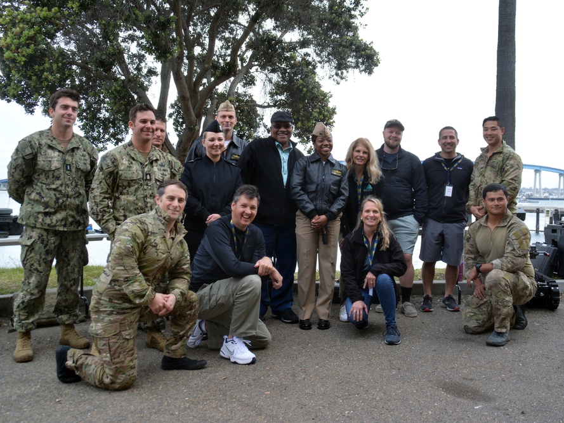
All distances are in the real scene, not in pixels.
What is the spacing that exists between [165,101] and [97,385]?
1380 cm

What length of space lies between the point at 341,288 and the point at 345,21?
1206cm

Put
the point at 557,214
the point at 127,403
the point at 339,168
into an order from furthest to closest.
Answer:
the point at 557,214, the point at 339,168, the point at 127,403

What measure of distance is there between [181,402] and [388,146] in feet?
12.1

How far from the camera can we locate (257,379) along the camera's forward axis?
3469mm

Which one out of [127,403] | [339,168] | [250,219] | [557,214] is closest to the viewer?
[127,403]

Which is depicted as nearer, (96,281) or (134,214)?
(96,281)

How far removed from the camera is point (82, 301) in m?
5.02

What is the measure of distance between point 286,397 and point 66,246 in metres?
2.40

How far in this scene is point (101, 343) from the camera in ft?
10.6

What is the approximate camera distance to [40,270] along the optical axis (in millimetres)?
4074

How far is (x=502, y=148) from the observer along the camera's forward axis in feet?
17.5

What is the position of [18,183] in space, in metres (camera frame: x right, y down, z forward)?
(-2.23, -0.24, 4.11)

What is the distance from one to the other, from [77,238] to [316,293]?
306cm

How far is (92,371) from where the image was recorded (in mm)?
3228

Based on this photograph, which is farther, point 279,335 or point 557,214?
point 557,214

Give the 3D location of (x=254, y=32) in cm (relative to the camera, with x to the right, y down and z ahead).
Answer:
(-86, -556, 1498)

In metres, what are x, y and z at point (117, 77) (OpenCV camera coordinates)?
(-4.53, -3.69, 13.37)

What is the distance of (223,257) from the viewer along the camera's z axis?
399 centimetres

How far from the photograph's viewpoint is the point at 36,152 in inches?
161

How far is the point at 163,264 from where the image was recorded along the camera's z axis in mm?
3534

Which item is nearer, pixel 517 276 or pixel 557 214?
pixel 517 276

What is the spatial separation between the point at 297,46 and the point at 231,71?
2.52 metres
